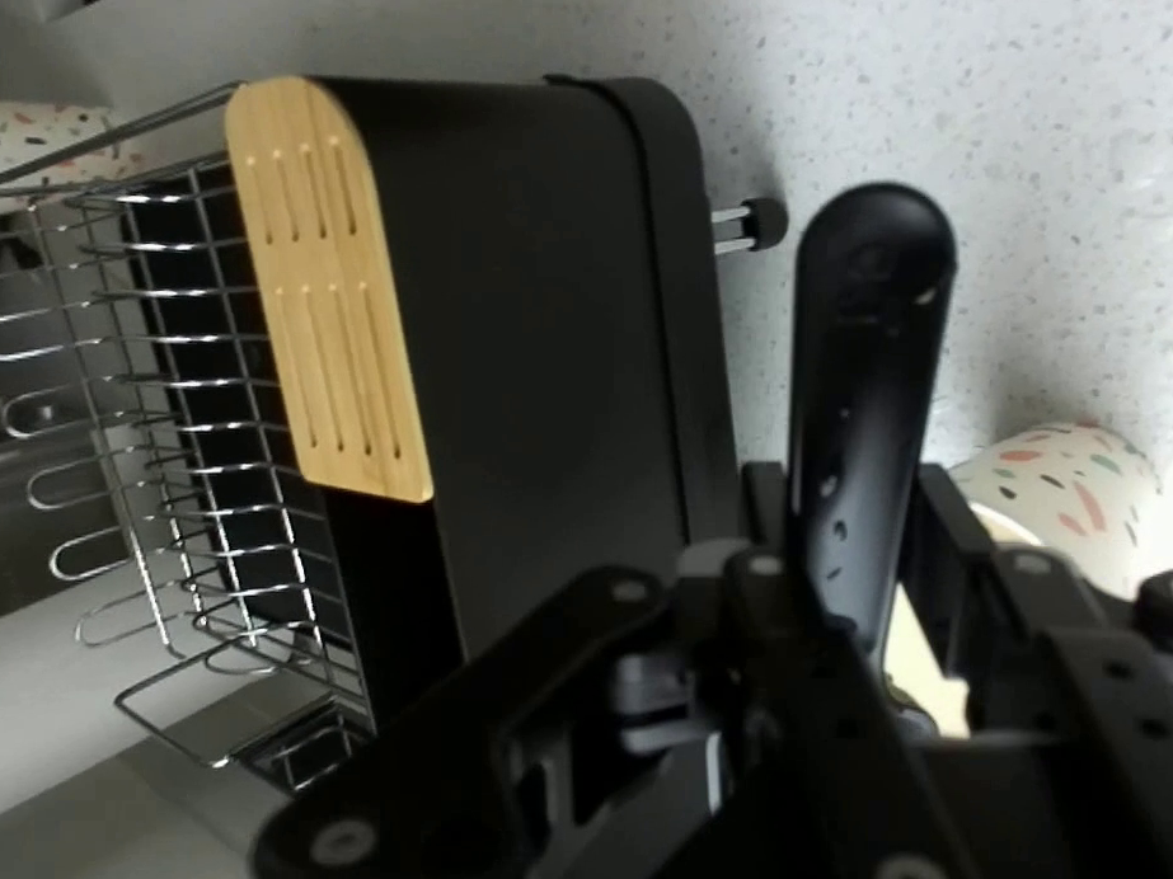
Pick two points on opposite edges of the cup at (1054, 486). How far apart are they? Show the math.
Actual span: about 5.4 cm
Endpoints: (981, 452), (1147, 530)
Span in pixels = sqrt((1147 - 981)^2 + (530 - 452)^2) = 183 px
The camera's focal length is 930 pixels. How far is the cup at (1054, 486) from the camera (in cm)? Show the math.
Distance from the camera = focal length * actual span / span in pixels = 930 * 5.4 / 183 = 27.4 cm
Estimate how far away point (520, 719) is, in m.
0.096
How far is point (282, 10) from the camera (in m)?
0.545
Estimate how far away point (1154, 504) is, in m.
0.305
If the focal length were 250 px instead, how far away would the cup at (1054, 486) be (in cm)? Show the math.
Distance from the camera = focal length * actual span / span in pixels = 250 * 5.4 / 183 = 7.4 cm
